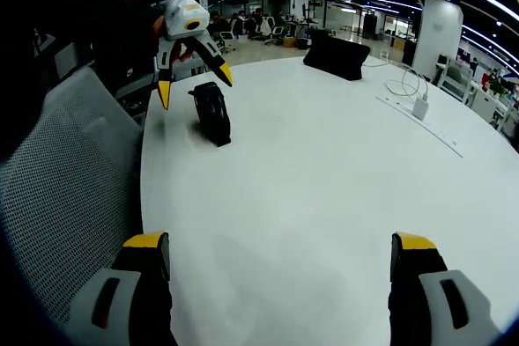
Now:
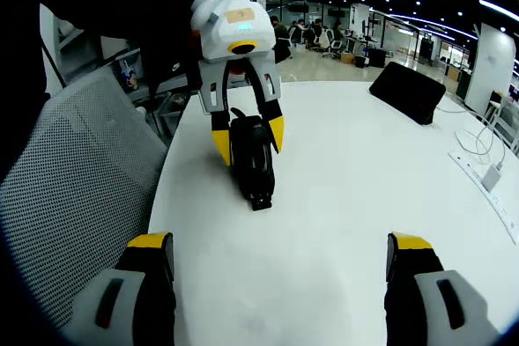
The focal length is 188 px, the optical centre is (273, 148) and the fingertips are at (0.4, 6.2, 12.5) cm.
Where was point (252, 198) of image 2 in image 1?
[216, 139]
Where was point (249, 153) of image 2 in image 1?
[210, 103]
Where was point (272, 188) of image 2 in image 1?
[229, 128]
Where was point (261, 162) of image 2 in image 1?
[218, 108]
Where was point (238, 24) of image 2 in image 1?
[190, 10]
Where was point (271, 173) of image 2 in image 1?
[227, 117]
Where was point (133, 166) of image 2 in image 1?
[117, 151]
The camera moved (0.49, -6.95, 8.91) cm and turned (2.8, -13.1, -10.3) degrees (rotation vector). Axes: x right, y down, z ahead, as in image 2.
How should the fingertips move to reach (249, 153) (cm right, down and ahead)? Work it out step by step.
Same point in image 1: (210, 103)
Lens distortion: too large to triangulate
Estimated depth ≈ 20.2 cm
Right of the camera = (x - centre x) * depth / focal length = (249 - 273) * 20.2 / 188 = -2.6 cm
Down from the camera = (y - centre y) * depth / focal length = (153 - 148) * 20.2 / 188 = 0.5 cm
From the fingertips = (right, down, depth) - fingertips = (-2.6, 0.5, 20.2) - (0.4, 6.2, 12.5) = (-3.0, -5.7, 7.7) cm
Between the fingers? no
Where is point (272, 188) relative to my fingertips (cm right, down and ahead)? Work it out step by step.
Same point in image 1: (229, 128)
Lens distortion: small
Without the rotation = (229, 128) rotated by (-2.8, 13.1, 10.3) degrees = (276, 134)
Shift in y = 134 - 188 = -54 px
Pixels from centre = 134 - 148 = -14 px
Depth = (focal length * move down - pixels from centre * move ahead) / shift = (188 * (-6.95) - (-14) * 8.91) / (-54) = (-1306.6 - (-124.74)) / (-54) = -1181.86 / (-54) = 21.9 cm
Right of the camera = (x - centre x) * depth / focal length = (272 - 273) * 21.9 / 188 = -0.1 cm
Down from the camera = (y - centre y) * depth / focal length = (188 - 148) * 21.9 / 188 = 4.7 cm
From the fingertips = (right, down, depth) - fingertips = (-0.1, 4.7, 21.9) - (0.4, 6.2, 12.5) = (-0.5, -1.5, 9.4) cm
Between the fingers? no
